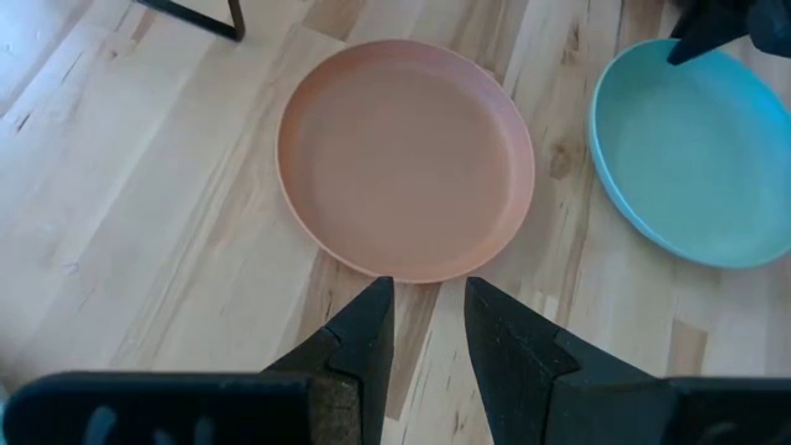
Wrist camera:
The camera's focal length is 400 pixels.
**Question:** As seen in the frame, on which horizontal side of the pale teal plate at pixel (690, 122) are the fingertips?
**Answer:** Left

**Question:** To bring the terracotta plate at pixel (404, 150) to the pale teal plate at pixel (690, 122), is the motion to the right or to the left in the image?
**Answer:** Right

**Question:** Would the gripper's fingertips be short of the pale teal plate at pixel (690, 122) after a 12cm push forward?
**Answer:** Yep

